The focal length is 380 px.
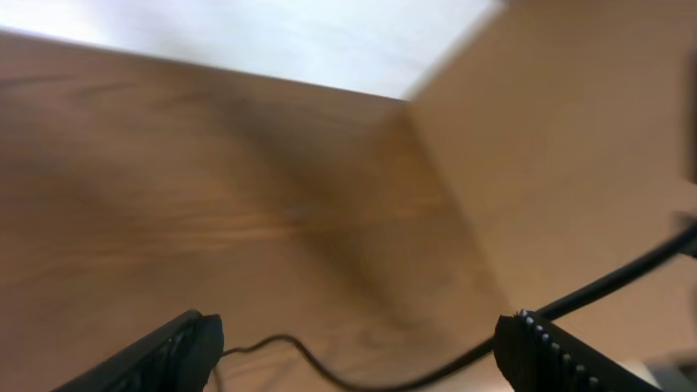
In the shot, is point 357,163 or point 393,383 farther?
point 357,163

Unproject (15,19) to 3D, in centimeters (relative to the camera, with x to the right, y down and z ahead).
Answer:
(-43.0, -22.9, 50.7)

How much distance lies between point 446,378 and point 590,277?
15.09 inches

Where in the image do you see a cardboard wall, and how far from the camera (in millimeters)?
[570, 150], 783 millimeters

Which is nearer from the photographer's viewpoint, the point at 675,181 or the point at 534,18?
the point at 675,181

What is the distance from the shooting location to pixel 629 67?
695 mm

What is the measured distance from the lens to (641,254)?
0.709 m

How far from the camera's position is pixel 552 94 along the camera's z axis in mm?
798

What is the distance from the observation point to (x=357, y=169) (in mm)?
822

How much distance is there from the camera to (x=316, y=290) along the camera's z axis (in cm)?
60.4

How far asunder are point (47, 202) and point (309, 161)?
1.343ft

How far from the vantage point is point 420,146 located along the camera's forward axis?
3.424 feet

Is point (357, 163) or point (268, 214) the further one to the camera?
point (357, 163)

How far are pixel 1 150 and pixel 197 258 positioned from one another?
24.8cm

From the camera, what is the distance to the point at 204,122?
64.2 centimetres

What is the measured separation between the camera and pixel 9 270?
39.7 centimetres

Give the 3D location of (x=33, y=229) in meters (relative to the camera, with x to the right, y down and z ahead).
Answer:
(-0.345, 0.037, 0.426)

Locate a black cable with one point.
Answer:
(378, 391)

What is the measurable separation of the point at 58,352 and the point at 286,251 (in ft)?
0.989
